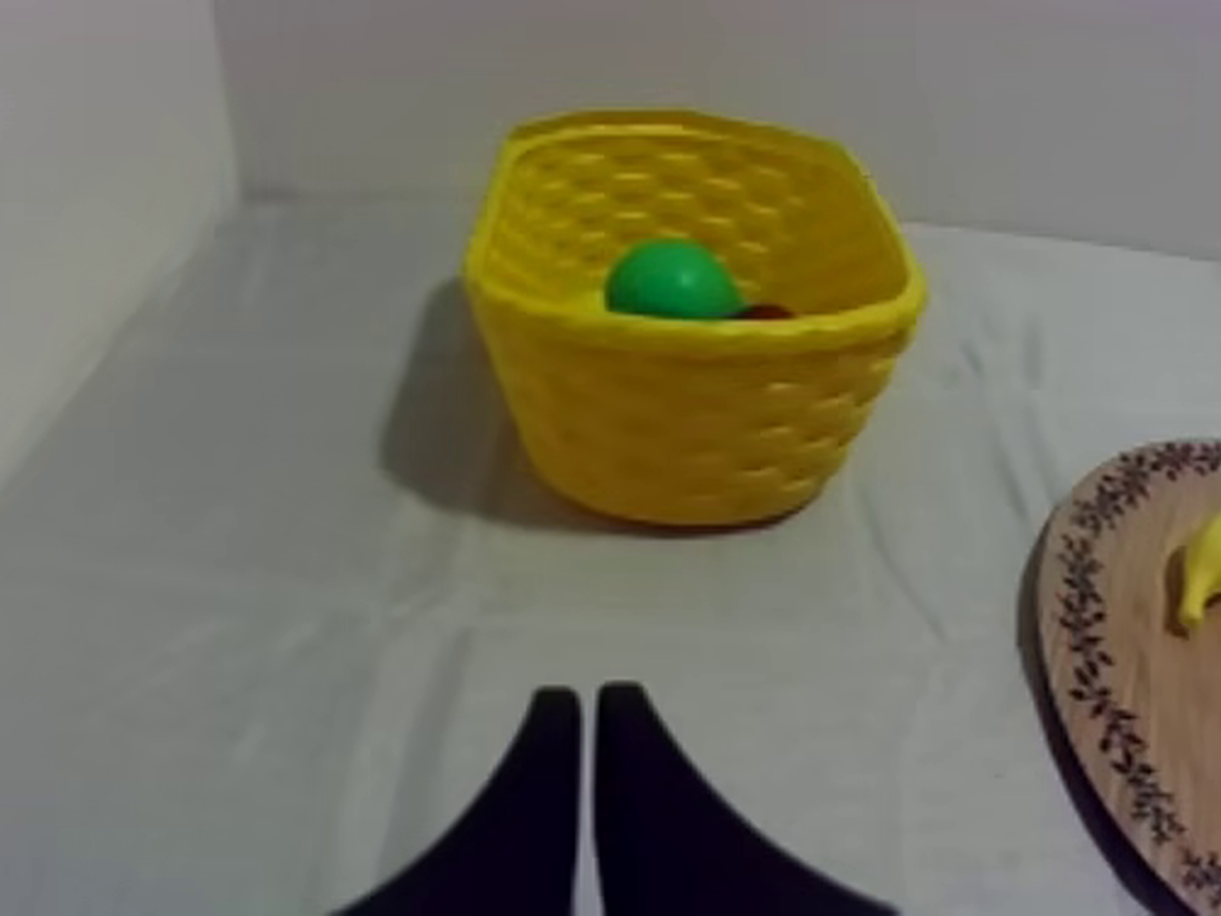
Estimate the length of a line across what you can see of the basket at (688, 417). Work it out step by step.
Real size ≈ 15.9 cm
Edges: (465, 279), (892, 358)
Size in the image = sqrt((892 - 465)^2 + (358 - 279)^2) = 434 px
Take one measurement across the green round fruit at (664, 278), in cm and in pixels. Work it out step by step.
Real size ≈ 5.9 cm
Edges: (608, 278), (729, 278)
Size in the image = 729 - 608 = 121 px
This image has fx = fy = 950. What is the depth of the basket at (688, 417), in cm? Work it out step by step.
Distance = focal length * real size / size in the image = 950 * 15.9 / 434 = 34.8 cm
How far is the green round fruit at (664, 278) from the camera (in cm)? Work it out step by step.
Distance = focal length * real size / size in the image = 950 * 5.9 / 121 = 46.3 cm
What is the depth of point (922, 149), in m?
0.608
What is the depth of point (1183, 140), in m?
0.560
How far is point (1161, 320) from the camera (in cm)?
52.2
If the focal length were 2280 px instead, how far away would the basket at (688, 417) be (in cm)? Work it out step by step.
Distance = focal length * real size / size in the image = 2280 * 15.9 / 434 = 83.5 cm
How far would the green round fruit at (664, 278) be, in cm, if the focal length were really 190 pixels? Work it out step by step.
Distance = focal length * real size / size in the image = 190 * 5.9 / 121 = 9.3 cm
